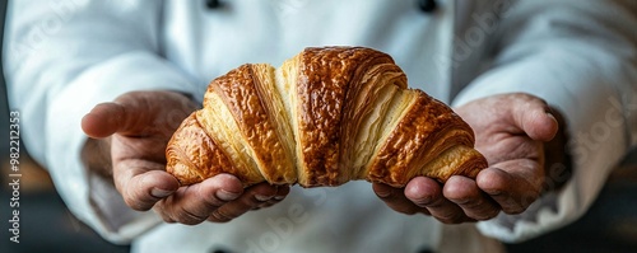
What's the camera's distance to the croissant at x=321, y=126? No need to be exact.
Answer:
657 millimeters
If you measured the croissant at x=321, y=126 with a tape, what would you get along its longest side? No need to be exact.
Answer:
170 millimeters
